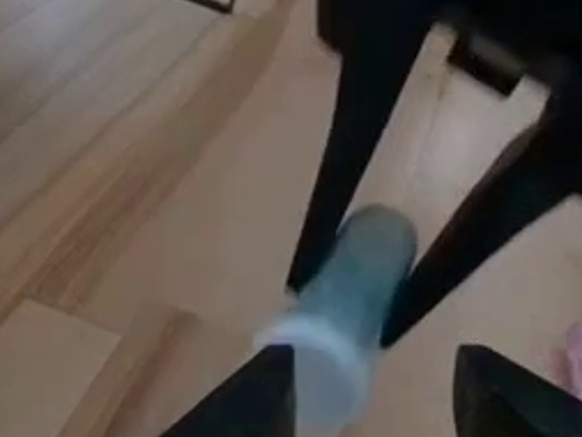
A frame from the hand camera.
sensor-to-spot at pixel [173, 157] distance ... 39.5 cm
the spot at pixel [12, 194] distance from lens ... 34.4 cm
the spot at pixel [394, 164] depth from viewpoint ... 44.6 cm
